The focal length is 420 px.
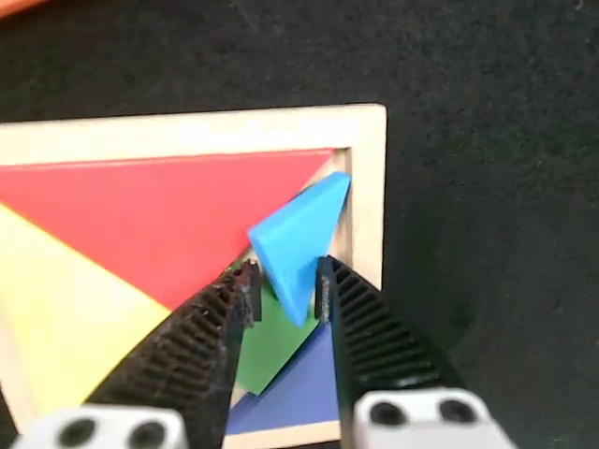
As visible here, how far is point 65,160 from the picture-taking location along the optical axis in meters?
0.119

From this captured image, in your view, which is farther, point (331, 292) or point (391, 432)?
point (331, 292)

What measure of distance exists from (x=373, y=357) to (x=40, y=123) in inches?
4.12

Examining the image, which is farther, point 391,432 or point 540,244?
point 540,244

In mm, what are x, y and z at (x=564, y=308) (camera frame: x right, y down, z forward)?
(110, 37, 173)

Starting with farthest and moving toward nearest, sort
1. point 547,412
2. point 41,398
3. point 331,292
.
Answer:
point 547,412 → point 41,398 → point 331,292

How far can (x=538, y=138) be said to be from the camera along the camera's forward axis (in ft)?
0.481

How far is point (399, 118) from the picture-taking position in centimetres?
13.6

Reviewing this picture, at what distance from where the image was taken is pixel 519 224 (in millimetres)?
156

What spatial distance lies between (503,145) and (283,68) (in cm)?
8.0

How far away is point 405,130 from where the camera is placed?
0.452ft

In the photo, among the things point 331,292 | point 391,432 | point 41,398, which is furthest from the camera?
point 41,398

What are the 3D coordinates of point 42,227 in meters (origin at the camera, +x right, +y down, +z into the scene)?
(-0.073, 0.003, 0.123)

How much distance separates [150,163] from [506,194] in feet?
0.396

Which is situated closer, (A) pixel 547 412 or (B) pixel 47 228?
(B) pixel 47 228

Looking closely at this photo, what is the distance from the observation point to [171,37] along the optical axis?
11.4 centimetres

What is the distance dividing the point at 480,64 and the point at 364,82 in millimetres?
38

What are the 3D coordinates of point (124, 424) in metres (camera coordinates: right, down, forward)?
(-0.029, 0.035, 0.073)

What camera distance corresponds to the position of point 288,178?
130 millimetres

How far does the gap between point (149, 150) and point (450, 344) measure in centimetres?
13.4

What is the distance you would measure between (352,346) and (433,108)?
83 millimetres

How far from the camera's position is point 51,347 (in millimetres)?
139

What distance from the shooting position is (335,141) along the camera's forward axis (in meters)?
0.129
